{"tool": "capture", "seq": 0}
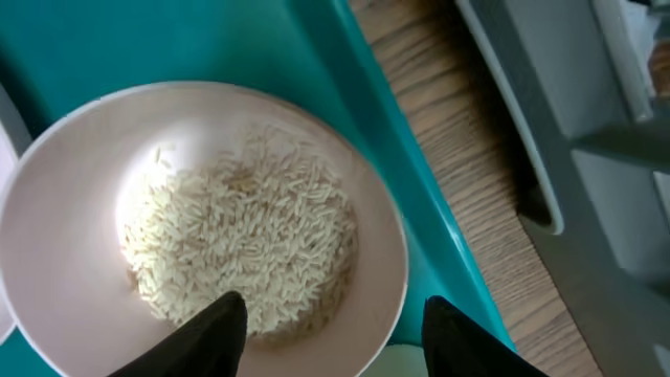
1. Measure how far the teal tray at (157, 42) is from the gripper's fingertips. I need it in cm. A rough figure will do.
The teal tray at (157, 42) is located 11 cm from the end effector's fingertips.
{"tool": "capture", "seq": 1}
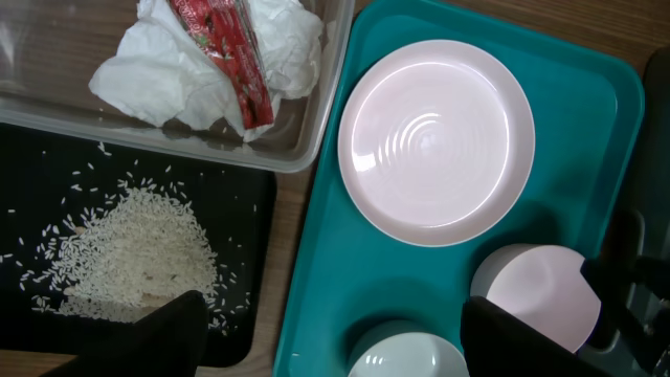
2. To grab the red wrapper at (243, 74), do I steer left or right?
Horizontally, the red wrapper at (243, 74) is offset from the gripper to the left.
